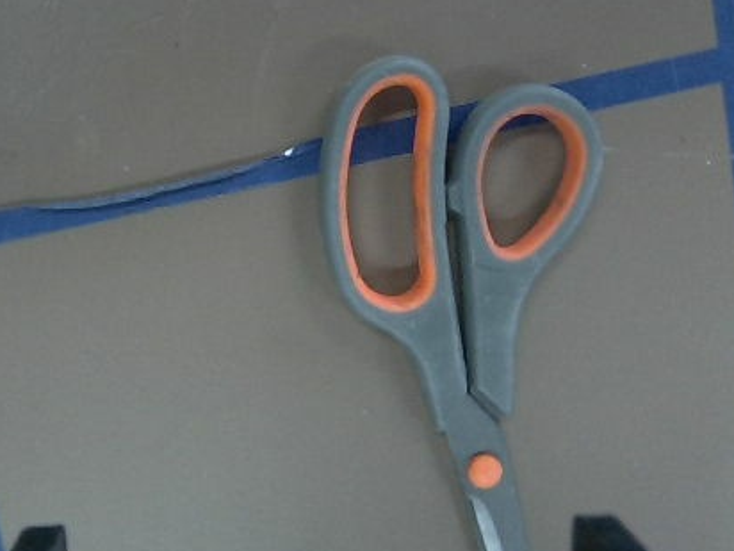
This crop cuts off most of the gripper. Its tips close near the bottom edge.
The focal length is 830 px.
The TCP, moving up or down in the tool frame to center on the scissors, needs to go 2.0 cm up.
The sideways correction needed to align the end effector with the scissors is 4.7 cm to the right.
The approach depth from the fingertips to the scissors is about 8.1 cm.
